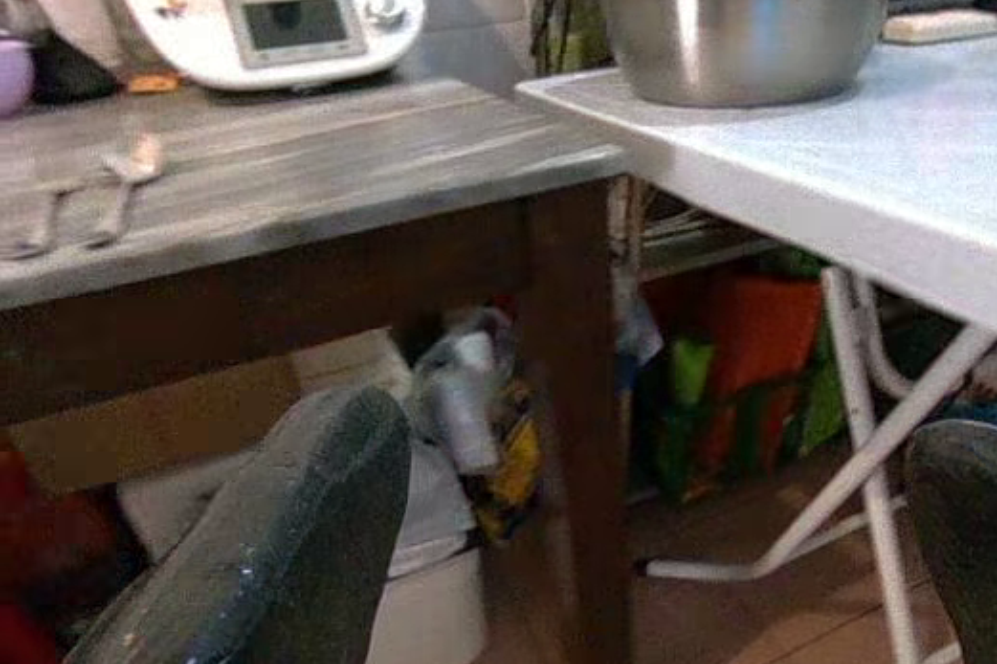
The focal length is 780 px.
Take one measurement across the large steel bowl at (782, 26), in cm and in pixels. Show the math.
Physical size ≈ 23.2 cm
Edge pixels: (611, 40), (884, 18)
Size in the image = sqrt((884 - 611)^2 + (40 - 18)^2) = 274 px
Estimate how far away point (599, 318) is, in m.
0.62
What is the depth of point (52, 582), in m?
0.97
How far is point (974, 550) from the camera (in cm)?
8.7
